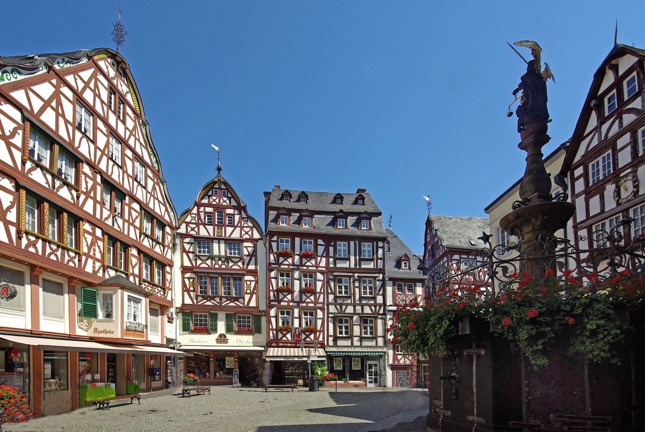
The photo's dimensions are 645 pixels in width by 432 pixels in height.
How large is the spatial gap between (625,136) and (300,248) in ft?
75.1

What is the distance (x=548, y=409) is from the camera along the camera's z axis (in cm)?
761

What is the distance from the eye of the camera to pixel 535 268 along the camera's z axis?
8.62 meters

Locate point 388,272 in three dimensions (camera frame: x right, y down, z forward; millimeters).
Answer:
(4557, 3904, 39938)

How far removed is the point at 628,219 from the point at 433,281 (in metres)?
3.47

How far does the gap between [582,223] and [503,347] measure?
581 inches

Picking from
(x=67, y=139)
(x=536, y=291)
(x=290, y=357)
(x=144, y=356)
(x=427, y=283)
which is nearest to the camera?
(x=536, y=291)

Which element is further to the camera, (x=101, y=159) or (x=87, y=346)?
(x=101, y=159)

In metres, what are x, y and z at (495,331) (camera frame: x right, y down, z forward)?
(2.35, 1.58, 7.82)

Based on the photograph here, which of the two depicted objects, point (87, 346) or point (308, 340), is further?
point (308, 340)

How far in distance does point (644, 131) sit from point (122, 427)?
686 inches

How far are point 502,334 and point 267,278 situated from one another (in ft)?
97.3

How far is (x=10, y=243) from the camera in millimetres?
15773

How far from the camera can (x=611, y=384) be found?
23.8ft

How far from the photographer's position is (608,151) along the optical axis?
64.3 feet

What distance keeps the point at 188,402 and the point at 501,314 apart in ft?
58.7

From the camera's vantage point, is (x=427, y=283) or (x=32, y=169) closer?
(x=427, y=283)

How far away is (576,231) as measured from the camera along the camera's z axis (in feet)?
70.0

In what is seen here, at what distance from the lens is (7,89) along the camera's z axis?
1612cm

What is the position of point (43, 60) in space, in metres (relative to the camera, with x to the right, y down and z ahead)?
(-8.78, -4.89, 18.08)

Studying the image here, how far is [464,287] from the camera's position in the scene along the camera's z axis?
848 centimetres

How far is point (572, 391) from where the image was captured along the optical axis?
745 cm

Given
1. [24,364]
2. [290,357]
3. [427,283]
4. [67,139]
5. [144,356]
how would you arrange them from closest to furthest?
[427,283] < [24,364] < [67,139] < [144,356] < [290,357]
